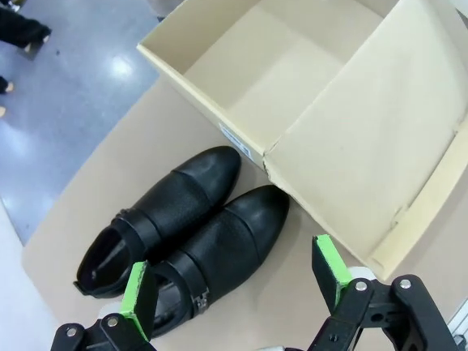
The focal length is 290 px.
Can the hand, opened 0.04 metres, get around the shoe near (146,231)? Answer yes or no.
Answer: No.
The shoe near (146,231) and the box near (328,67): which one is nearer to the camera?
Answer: The shoe.
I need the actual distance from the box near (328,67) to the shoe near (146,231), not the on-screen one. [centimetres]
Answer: About 34.2 centimetres.
